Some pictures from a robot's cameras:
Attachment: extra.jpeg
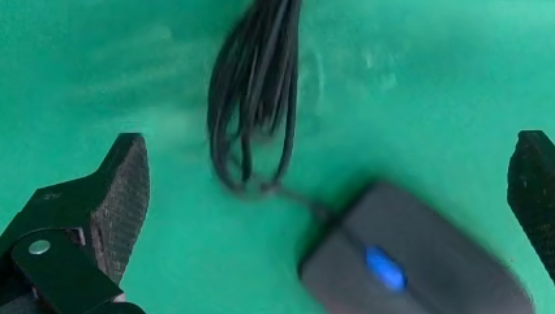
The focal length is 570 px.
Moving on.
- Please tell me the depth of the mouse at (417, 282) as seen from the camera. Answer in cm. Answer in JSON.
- {"answer_cm": 22.4}
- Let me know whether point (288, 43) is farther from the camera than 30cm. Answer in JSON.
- {"answer": false}
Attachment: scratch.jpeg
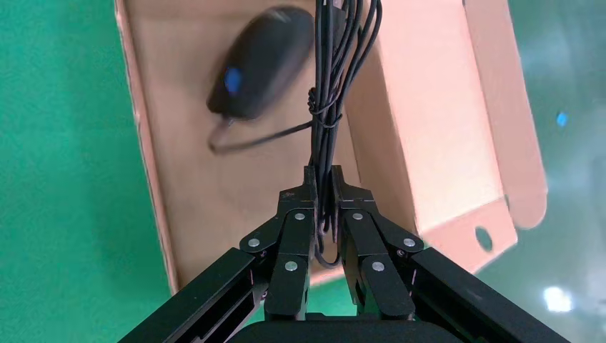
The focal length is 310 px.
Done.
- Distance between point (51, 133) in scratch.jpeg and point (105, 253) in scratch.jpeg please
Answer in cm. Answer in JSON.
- {"answer_cm": 8.4}
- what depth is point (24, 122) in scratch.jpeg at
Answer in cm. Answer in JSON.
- {"answer_cm": 19.3}
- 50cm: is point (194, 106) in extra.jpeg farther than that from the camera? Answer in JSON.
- {"answer": false}
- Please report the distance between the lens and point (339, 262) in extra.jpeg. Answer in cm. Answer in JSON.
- {"answer_cm": 22.3}
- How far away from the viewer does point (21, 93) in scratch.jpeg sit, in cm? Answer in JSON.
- {"answer_cm": 19.4}
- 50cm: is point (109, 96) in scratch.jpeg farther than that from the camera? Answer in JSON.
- {"answer": false}
